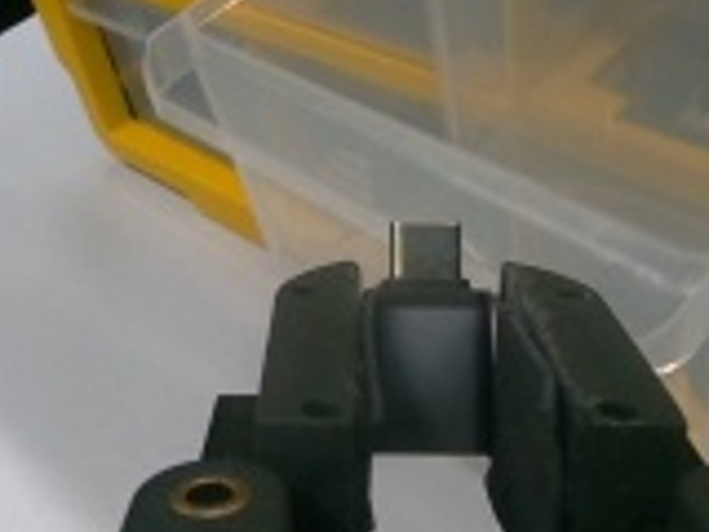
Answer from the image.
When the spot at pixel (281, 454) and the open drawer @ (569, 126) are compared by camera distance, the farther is the open drawer @ (569, 126).
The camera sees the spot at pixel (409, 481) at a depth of 0.33 meters.
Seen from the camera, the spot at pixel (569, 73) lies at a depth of 0.22 meters.
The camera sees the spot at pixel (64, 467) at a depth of 0.36 meters.
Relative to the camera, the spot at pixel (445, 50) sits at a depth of 0.24 meters.
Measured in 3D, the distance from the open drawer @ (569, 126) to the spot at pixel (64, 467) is 0.24 meters.
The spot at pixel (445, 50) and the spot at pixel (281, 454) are 0.18 meters apart.
